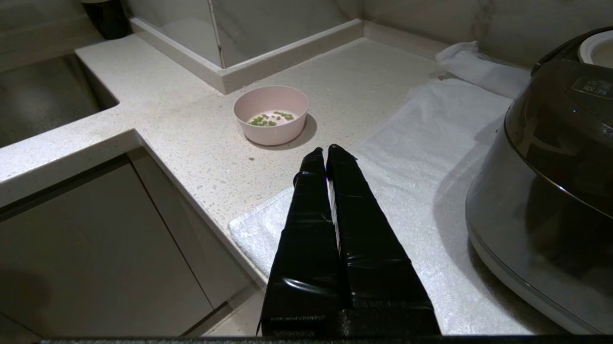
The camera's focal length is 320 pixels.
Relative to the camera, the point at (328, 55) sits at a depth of 74.3 centimeters.
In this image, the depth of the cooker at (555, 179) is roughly 20.2 centimeters.
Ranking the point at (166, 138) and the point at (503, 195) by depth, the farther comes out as the point at (166, 138).
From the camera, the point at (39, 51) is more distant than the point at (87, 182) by 26.7 centimeters.
